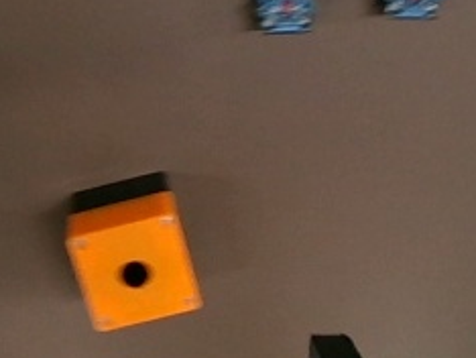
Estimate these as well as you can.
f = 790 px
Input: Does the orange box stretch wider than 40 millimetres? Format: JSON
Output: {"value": true}
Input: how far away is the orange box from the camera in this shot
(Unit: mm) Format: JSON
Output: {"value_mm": 527}
